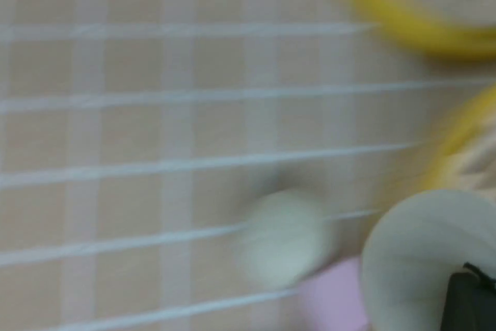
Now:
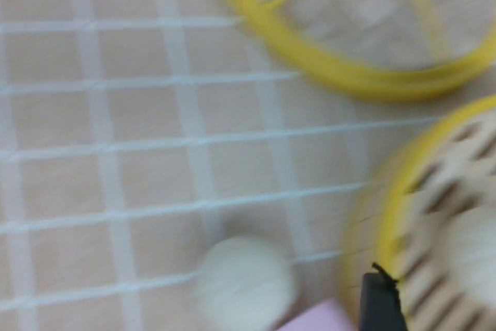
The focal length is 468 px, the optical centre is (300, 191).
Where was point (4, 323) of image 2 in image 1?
[58, 269]
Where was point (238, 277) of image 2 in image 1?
[275, 229]
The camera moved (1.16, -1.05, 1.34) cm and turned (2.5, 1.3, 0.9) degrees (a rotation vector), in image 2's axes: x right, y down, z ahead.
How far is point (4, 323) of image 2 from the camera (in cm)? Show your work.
In image 1: (58, 269)
Lens distortion: small
Without the rotation = (58, 269) rotated by (-2.5, -1.3, -0.9) degrees = (44, 295)
Disparity in x = 44 - 4 = 40 px
Pixels from centre = 44 - 300 = -256 px
Depth = (focal length · move right - pixels from centre · move ahead) / disparity = (468 · 1.16 - (-256) · 1.34) / 40 = (542.88 - (-343.04)) / 40 = 885.92 / 40 = 22.1 cm
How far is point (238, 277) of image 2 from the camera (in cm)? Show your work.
In image 1: (275, 229)
Lens distortion: small
Without the rotation = (275, 229) rotated by (-2.5, -1.3, -0.9) degrees = (265, 250)
Disparity in x = 265 - 238 = 27 px
Pixels from centre = 265 - 300 = -35 px
Depth = (focal length · move right - pixels from centre · move ahead) / disparity = (468 · 1.16 - (-35) · 1.34) / 27 = (542.88 - (-46.9)) / 27 = 589.78 / 27 = 21.8 cm
